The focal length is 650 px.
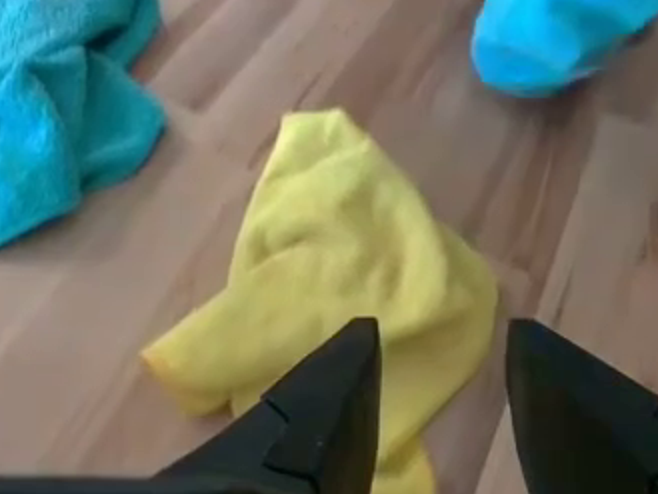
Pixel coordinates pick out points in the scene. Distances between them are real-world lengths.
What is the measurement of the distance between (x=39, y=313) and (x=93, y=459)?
0.079m

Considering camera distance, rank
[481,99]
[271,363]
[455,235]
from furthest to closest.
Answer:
[481,99]
[455,235]
[271,363]

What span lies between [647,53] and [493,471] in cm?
32.8

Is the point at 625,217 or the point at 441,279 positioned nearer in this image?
the point at 441,279

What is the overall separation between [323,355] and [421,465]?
0.213m

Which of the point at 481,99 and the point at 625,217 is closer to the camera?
the point at 625,217

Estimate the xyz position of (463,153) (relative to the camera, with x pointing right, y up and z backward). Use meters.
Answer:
(0.083, 0.058, -0.390)

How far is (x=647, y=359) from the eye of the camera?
1.051 feet

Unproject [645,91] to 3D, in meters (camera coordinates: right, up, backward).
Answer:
(0.218, 0.108, -0.426)

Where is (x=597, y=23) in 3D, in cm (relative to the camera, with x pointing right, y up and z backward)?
(14.4, 12.0, -33.2)

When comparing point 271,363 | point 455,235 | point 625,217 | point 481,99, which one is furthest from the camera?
point 481,99

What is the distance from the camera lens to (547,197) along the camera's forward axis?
374 millimetres

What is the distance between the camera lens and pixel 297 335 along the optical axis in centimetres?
29.2

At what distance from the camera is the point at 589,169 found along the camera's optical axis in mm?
387

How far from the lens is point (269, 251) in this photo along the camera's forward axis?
1.069 ft

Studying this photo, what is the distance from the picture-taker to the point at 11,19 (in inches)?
15.46

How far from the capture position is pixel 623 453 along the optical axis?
63mm

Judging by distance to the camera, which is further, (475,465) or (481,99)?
(481,99)

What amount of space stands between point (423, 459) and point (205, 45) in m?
0.296

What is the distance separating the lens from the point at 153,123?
380 mm

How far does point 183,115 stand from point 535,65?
20.8 centimetres

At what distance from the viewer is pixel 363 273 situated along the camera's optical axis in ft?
1.017

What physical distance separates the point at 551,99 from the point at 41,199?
310 mm
